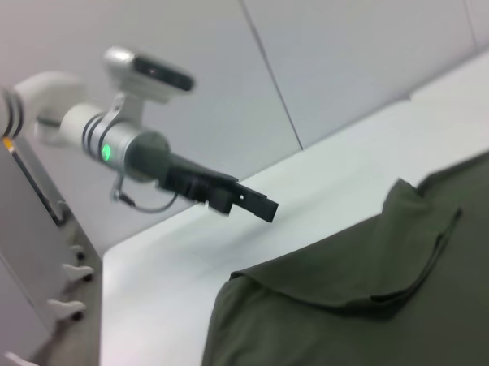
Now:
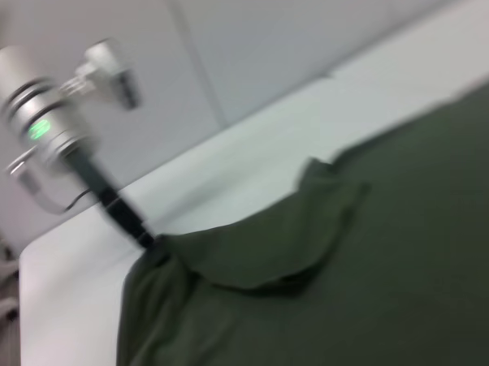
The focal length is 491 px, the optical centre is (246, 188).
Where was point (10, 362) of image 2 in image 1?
[72, 363]
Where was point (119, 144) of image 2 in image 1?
[200, 158]
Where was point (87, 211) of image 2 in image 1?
[166, 220]
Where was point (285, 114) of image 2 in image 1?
[366, 135]
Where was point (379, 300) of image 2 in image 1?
[479, 330]
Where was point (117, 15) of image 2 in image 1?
[209, 34]
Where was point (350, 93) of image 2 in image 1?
[437, 118]
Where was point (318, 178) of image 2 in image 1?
[406, 200]
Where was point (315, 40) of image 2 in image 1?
[401, 63]
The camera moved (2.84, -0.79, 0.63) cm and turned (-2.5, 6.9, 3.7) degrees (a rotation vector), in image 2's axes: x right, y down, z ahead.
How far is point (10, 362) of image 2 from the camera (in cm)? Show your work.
Match in image 1: (72, 363)
Lens distortion: small
Corrected for the turn = (72, 363) rotated by (2.5, -6.9, -3.7) degrees = (17, 360)
Shift in x = 17 - 10 = 7 px, too small to triangulate
Depth by eye ≈ 206.3 cm
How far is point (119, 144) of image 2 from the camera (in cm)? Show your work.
Match in image 1: (200, 158)
Lens distortion: small
Corrected for the turn = (200, 158) rotated by (2.5, -6.9, -3.7) degrees = (137, 141)
Shift in x = 137 - 119 = 18 px
Pixels from centre = 137 - 246 = -109 px
Depth = (focal length × move right - pixels from centre × move ahead) / shift = (491 × 2.84 - (-109) × 0.63) / 18 = (1394.44 - (-68.67)) / 18 = 1463.11 / 18 = 81.3 cm
